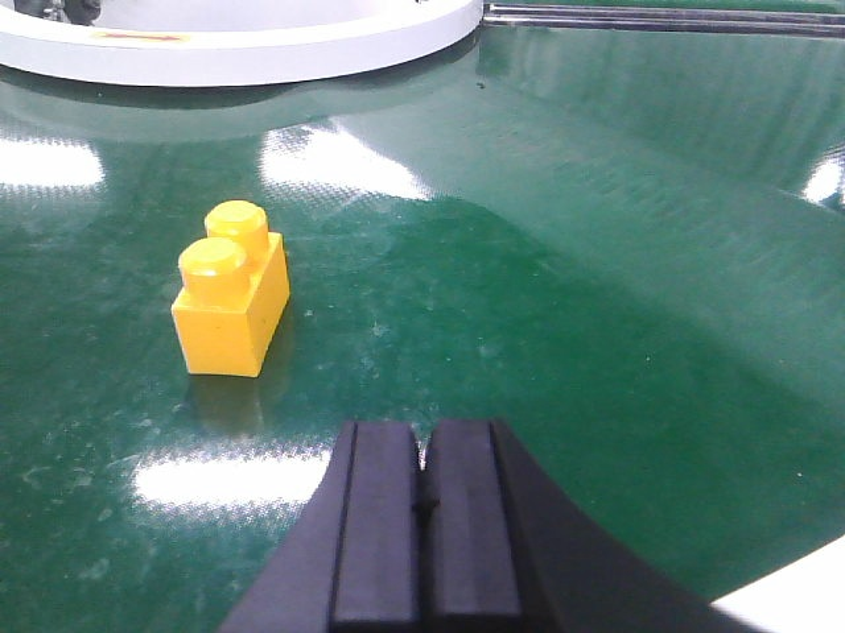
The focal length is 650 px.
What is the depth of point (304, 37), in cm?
54.9
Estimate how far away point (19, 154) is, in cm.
44.4
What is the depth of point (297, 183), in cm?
42.6
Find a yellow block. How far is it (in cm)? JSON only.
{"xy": [233, 298], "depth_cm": 26.7}
